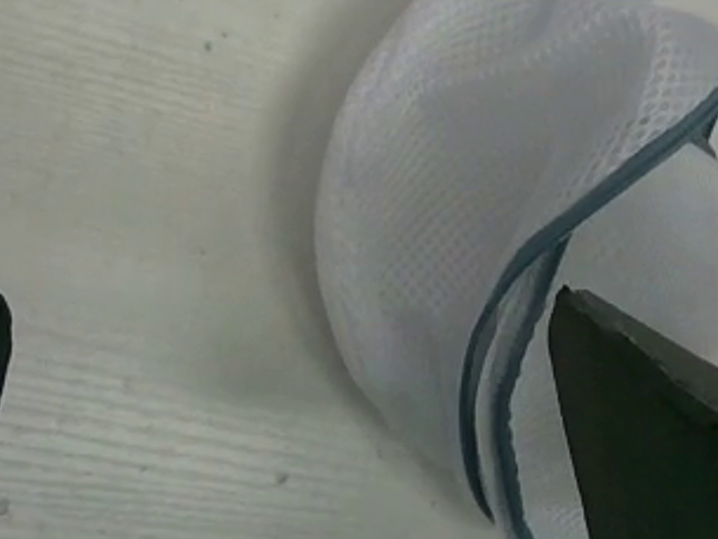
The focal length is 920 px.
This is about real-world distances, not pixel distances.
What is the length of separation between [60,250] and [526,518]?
177 mm

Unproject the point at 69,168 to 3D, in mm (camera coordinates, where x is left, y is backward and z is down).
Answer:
(82, -255, -29)

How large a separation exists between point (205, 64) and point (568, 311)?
0.163 m

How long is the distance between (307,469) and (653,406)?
0.679ft

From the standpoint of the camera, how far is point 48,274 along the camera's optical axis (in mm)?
256

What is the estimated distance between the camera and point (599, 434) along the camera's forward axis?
13.0cm

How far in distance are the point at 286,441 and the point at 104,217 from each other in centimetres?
9.2

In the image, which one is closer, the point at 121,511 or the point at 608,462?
the point at 608,462

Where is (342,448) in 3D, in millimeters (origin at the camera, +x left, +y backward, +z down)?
(6, -309, 58)

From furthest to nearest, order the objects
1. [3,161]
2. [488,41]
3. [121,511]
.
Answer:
[488,41] → [121,511] → [3,161]

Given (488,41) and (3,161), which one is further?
(488,41)

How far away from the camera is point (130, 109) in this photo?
10.30 inches

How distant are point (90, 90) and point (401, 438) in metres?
0.155

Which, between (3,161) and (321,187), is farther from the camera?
(321,187)

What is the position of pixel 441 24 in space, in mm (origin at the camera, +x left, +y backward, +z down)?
(-28, -308, -84)

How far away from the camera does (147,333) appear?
272mm

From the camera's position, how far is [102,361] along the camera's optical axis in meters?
0.267

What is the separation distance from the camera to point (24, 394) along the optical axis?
25.7 centimetres

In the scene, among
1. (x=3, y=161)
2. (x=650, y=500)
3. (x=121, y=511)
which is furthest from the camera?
(x=121, y=511)

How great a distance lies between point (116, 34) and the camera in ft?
0.844

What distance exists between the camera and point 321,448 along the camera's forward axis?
305mm

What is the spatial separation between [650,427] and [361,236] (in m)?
0.197

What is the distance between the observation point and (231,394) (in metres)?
0.288
